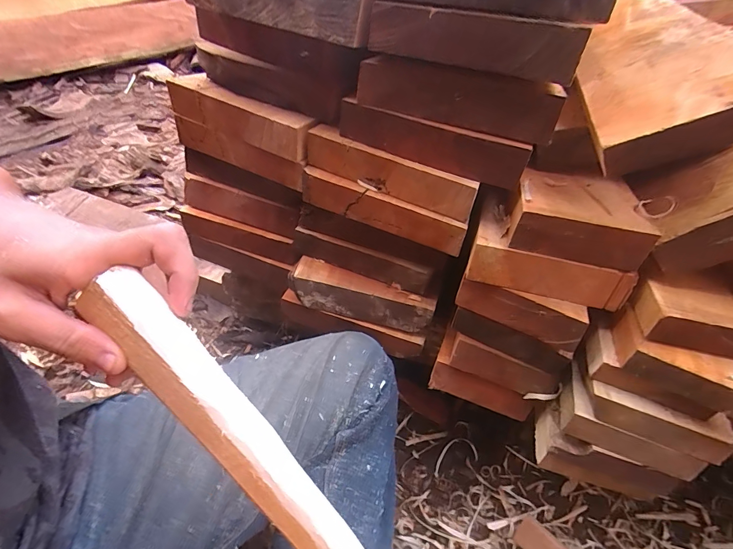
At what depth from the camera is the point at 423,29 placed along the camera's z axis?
327 mm

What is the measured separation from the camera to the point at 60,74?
148.8 cm

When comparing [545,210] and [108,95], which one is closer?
[545,210]

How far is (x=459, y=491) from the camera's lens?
0.60 m

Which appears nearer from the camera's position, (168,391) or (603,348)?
(168,391)

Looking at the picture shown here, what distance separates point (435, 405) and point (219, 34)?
0.66 metres

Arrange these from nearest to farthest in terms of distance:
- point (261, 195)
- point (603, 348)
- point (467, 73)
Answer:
point (467, 73) → point (603, 348) → point (261, 195)

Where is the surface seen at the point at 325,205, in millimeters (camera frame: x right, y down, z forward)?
(-50, -84, 458)

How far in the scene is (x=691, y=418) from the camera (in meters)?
0.35

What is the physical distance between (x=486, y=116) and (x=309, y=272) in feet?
0.92

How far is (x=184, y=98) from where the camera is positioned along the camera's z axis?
482 millimetres

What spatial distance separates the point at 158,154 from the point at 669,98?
4.178 feet

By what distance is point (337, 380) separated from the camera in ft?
1.38

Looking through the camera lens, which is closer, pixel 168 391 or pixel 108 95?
pixel 168 391

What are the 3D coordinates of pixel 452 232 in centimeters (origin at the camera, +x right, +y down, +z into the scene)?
(9.1, -4.5, 39.8)

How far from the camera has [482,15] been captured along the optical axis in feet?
1.05

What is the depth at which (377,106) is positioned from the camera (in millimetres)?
387

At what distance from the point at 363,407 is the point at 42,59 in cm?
185.9

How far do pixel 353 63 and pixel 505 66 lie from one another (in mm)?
150

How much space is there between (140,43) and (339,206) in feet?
5.95

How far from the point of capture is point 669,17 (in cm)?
43.9

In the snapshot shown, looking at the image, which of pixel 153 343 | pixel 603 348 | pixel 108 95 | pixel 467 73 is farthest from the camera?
pixel 108 95

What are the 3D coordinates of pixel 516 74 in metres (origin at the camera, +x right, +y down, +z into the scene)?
(0.128, -0.170, 0.321)
